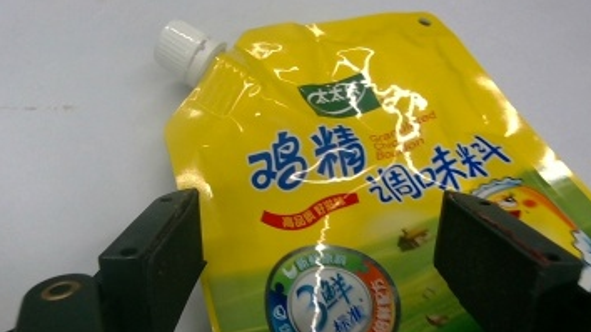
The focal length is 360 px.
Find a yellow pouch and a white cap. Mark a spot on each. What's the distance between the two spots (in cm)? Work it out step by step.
Yellow pouch: at (346, 117), depth ≈ 15.1 cm
White cap: at (186, 50), depth ≈ 13.7 cm
Offset in the image plane ≈ 6.7 cm
Depth offset = 15.1 - 13.7 = 1.4 cm
Total distance = sqrt(offset in the image plane^2 + depth offset^2) = sqrt(6.7^2 + 1.4^2) = 6.8 cm
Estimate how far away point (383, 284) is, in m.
0.113
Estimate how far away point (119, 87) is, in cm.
15.6
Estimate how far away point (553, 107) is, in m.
0.174
